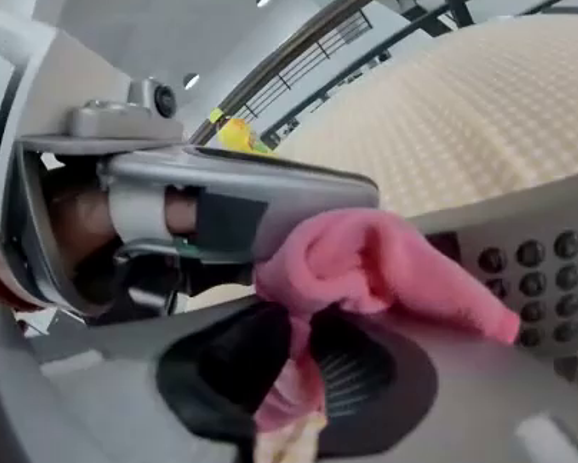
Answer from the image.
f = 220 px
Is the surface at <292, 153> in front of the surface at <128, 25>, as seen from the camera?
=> yes
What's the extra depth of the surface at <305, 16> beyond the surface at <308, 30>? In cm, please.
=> ~384.0 centimetres
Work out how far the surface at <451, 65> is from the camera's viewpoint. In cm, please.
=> ~27.2 centimetres
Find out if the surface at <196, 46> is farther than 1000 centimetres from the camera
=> no
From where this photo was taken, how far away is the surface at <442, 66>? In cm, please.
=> ~28.9 centimetres
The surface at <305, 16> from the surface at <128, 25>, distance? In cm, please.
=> ~490.0 centimetres
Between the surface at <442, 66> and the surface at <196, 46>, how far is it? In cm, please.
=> ~679.1 centimetres
